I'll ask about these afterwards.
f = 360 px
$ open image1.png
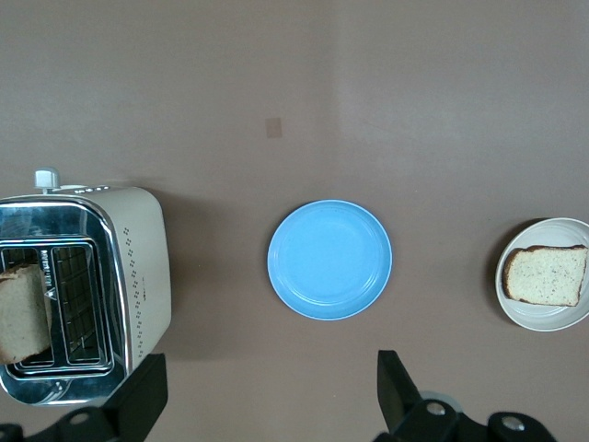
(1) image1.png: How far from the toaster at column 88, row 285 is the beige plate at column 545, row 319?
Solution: 28.1 inches
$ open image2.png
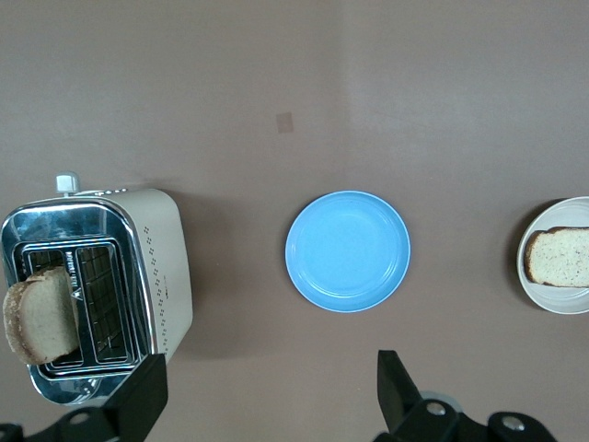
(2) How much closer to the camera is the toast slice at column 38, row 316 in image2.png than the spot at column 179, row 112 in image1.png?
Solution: 6.2 inches
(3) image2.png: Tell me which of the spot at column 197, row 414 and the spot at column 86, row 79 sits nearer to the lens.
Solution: The spot at column 86, row 79
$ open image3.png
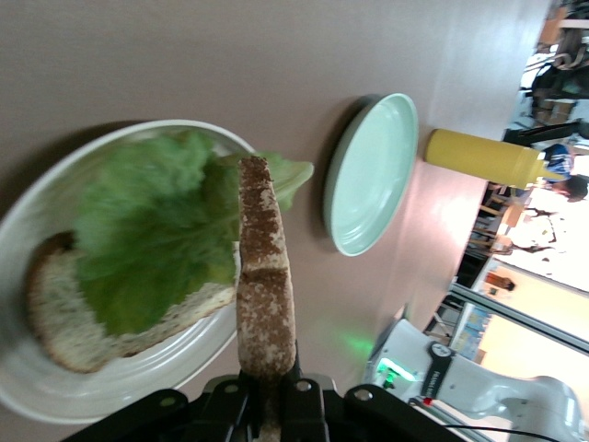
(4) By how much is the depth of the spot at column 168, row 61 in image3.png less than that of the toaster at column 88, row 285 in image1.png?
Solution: 8.7 inches
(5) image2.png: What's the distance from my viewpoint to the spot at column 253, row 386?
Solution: 24.6 inches
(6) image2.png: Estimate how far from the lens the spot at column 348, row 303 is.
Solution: 23.1 inches
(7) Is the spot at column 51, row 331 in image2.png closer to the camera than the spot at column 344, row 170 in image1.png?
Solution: Yes
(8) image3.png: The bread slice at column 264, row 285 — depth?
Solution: 5.0 inches
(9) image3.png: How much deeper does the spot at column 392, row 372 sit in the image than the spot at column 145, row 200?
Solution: 23.7 inches
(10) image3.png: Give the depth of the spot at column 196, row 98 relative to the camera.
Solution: 9.0 inches
